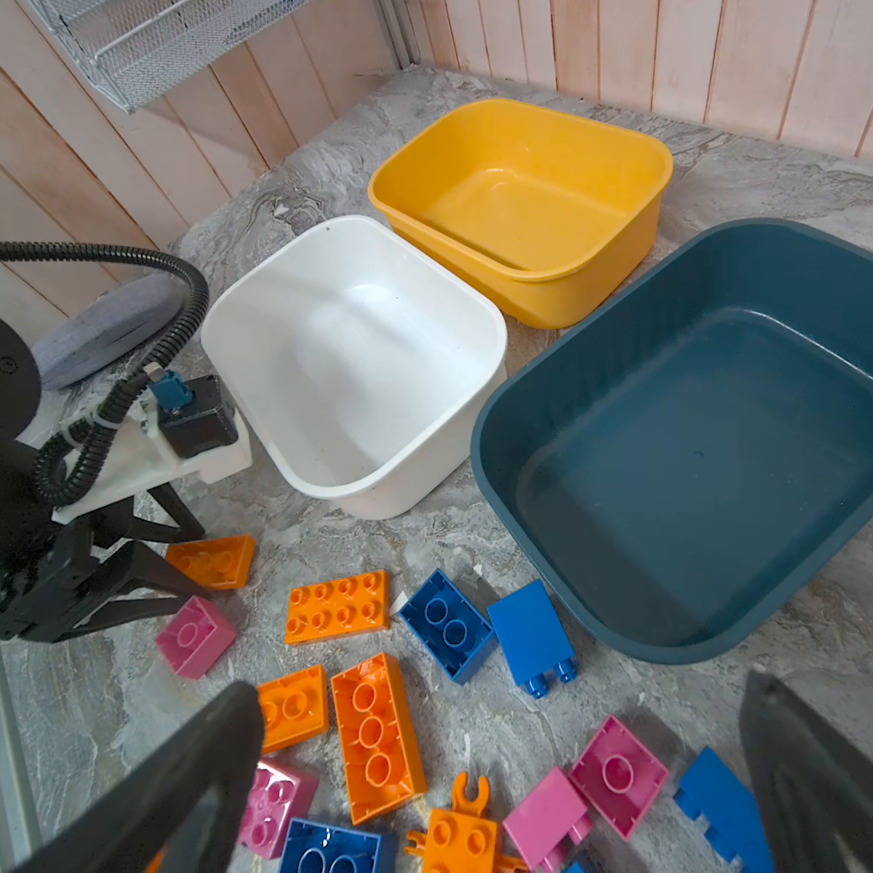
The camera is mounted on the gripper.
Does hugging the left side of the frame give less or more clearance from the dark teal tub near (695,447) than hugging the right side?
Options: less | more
more
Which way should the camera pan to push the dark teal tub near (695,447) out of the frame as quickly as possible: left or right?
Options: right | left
left
